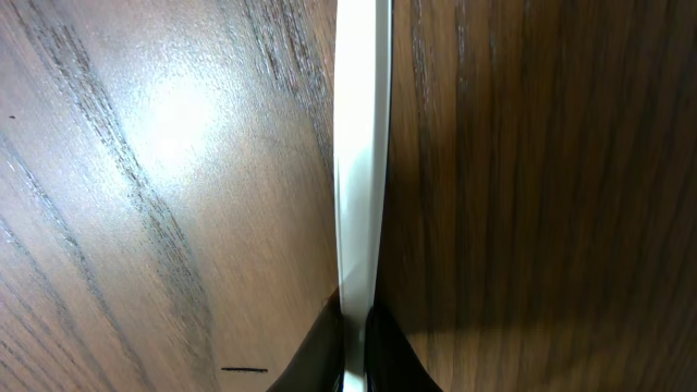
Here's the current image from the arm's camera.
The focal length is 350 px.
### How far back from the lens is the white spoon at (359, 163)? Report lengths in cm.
7 cm

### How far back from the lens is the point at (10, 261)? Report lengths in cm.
9 cm

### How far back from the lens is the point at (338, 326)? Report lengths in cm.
8 cm

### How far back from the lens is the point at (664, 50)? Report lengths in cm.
6 cm

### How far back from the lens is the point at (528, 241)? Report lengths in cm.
8 cm

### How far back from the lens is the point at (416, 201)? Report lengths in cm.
8 cm

